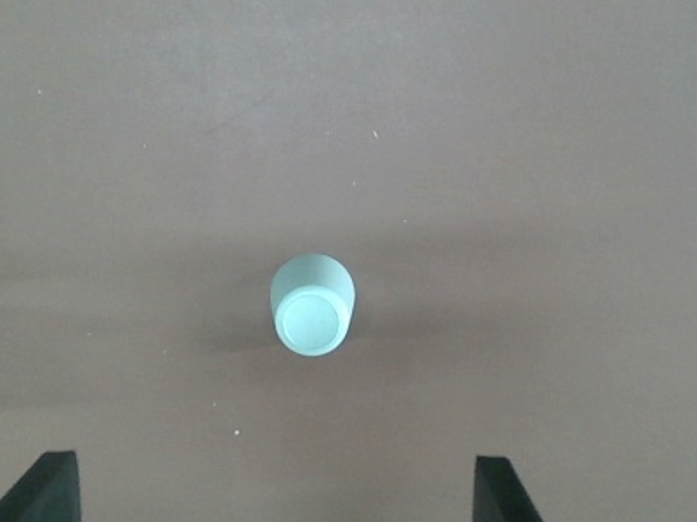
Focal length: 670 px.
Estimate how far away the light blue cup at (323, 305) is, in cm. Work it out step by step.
Real size ≈ 6.2 cm
Edge pixels: (273, 305), (352, 305)
Size in pixels = 352 - 273 = 79 px
Distance from the camera = focal length × real size / size in pixels = 670 × 6.2 / 79 = 52.6 cm
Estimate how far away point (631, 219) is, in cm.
59.1
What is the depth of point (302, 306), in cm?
51.0
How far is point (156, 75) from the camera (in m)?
0.566
